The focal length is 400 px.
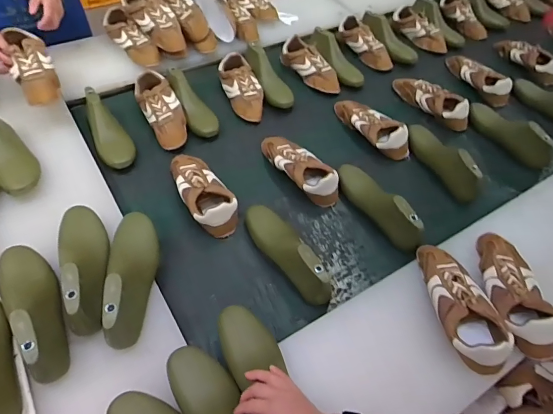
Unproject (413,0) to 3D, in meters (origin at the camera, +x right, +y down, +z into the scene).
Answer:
(0.516, -0.779, 1.500)

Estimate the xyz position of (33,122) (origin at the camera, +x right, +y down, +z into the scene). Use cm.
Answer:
(-59.1, -20.5, 96.6)

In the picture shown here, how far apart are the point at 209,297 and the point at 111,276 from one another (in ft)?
0.648

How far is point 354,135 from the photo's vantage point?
1.086 meters

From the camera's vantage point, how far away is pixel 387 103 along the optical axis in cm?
121.8

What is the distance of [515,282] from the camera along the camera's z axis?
2.464 ft

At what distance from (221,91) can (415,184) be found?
0.597 metres

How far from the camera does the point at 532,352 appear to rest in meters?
0.685

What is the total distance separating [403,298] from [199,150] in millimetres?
595

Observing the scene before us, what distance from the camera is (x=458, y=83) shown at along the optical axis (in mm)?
1295

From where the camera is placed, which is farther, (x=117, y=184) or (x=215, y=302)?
(x=117, y=184)

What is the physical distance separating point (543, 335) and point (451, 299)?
0.146 m

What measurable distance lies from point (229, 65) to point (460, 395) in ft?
3.228

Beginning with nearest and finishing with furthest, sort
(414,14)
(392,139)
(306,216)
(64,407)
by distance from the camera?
1. (64,407)
2. (306,216)
3. (392,139)
4. (414,14)

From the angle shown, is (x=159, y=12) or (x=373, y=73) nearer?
(x=159, y=12)

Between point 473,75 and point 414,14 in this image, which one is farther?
point 414,14

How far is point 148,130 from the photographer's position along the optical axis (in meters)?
1.040

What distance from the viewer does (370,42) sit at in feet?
4.250

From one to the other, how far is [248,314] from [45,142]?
658mm

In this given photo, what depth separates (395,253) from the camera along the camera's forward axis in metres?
0.856

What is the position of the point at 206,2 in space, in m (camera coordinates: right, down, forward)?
(-0.218, -0.633, 1.231)

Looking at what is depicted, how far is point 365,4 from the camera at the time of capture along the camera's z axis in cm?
156.4

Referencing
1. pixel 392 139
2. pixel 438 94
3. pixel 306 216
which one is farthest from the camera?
pixel 438 94
